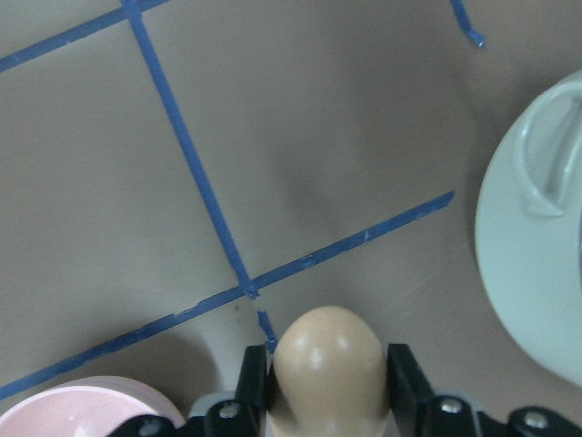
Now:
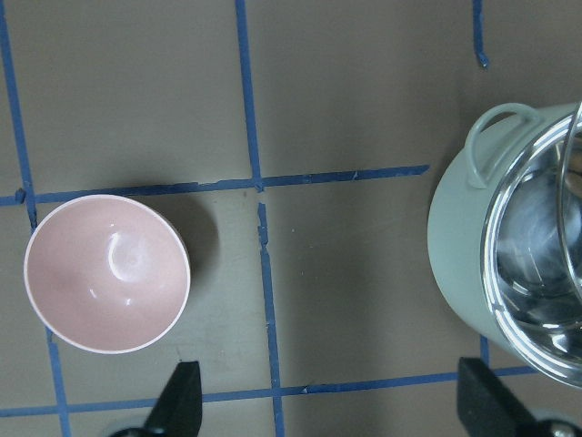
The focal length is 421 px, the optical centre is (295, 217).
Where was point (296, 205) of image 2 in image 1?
[305, 299]
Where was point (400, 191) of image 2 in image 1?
[431, 236]
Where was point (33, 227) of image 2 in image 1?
out of view
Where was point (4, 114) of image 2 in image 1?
out of view
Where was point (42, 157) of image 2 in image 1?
out of view
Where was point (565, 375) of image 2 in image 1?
out of view
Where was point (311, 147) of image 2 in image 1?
[299, 221]
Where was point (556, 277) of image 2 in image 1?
out of view
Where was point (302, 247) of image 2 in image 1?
hidden
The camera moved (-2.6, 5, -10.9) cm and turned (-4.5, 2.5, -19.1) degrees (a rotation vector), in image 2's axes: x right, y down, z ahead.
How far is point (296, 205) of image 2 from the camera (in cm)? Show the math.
In image 1: (305, 299)
Lens distortion: small
With the camera's turn undone = (305, 299) rotated by (4.5, -2.5, 19.1) degrees = (265, 262)
Disparity in y = 262 − 205 = 57 px
Pixels from centre = 262 − 217 = 45 px
Depth = (focal length × move down − pixels from centre × move ahead) ÷ disparity = (421 × 5 − 45 × (-10.9)) ÷ 57 = (2105 − (-490.5)) ÷ 57 = 2595.5 ÷ 57 = 45.5 cm
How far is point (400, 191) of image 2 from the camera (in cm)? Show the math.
In image 1: (431, 236)
Lens distortion: small
With the camera's turn undone = (431, 236) rotated by (4.5, -2.5, 19.1) degrees = (403, 243)
Disparity in y = 243 − 191 = 52 px
Pixels from centre = 243 − 217 = 26 px
Depth = (focal length × move down − pixels from centre × move ahead) ÷ disparity = (421 × 5 − 26 × (-10.9)) ÷ 52 = (2105 − (-283.4)) ÷ 52 = 2388.4 ÷ 52 = 45.9 cm
